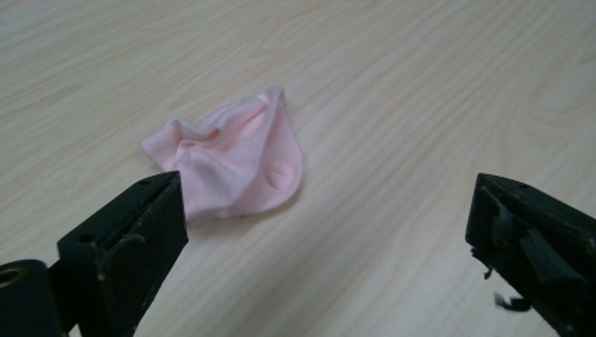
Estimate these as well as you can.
lens-to-spot at (252, 143) distance	19.8 centimetres.
viewer distance to the spot at (412, 209)	18.7 centimetres.
depth to the spot at (349, 232)	17.8 centimetres.
depth at the spot at (281, 222)	17.8 centimetres.
